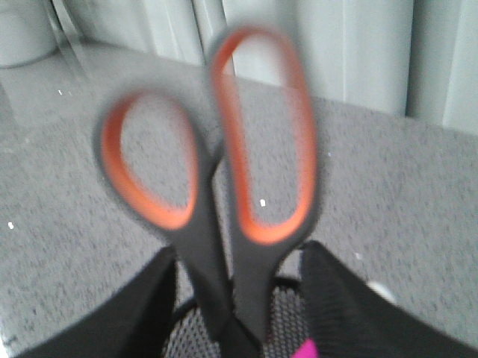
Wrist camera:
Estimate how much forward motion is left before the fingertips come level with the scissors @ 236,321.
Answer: About 1.5 cm.
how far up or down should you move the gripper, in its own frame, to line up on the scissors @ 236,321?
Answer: 3.4 cm down.
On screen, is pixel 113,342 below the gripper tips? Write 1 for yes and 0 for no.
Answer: 1.
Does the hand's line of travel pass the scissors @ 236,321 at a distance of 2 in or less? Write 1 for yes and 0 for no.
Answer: 1
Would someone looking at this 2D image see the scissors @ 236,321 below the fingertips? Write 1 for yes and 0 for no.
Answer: 1.
